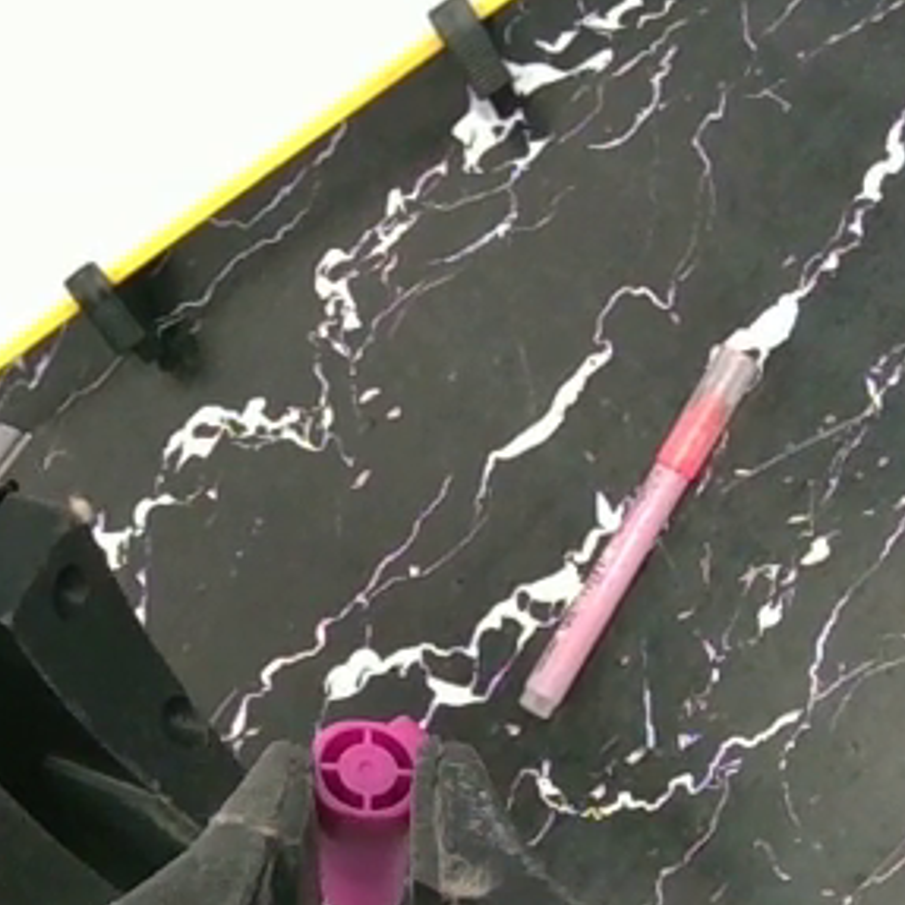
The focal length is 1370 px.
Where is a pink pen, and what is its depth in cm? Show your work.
Position in the image: (635, 531)
Endpoints: (537, 714), (749, 341)
Apparent span = sqrt((749 - 537)**2 + (714 - 341)**2) = 429 px
Physical span ~ 12.3 cm
Depth = focal length * physical span / apparent span = 1370 * 12.3 / 429 = 39.3 cm
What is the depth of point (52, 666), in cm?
19.4
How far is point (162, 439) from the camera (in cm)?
48.0
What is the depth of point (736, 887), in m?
0.375
